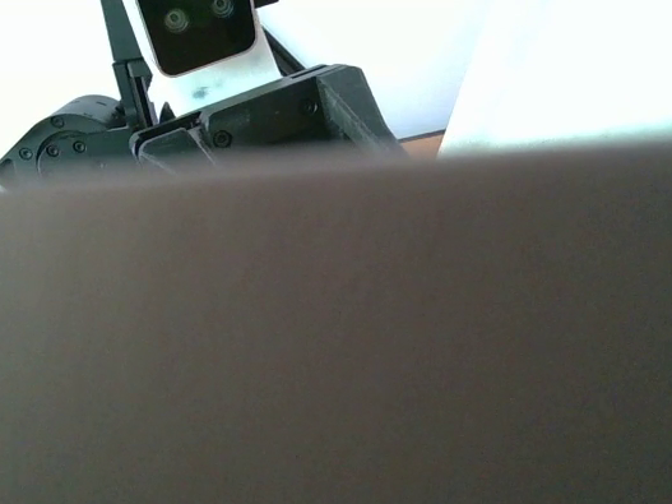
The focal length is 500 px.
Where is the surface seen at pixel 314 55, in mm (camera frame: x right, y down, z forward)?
(-36, -327, 827)

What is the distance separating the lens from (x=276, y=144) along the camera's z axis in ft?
0.693

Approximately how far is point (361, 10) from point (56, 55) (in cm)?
44.9

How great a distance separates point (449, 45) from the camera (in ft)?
2.182

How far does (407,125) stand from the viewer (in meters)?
0.860

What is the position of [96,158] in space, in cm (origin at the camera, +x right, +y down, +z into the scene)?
(-13.1, -5.1, 26.8)

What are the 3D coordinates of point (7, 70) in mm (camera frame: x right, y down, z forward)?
(-475, -261, 705)

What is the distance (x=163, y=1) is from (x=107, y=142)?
0.118 m

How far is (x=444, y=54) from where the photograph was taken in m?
0.682

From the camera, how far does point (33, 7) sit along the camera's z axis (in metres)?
0.693

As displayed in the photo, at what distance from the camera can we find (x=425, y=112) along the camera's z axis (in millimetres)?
811

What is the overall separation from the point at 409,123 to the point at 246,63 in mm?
678

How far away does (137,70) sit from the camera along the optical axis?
0.267m

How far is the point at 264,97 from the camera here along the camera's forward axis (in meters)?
0.205

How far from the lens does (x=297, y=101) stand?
0.211m
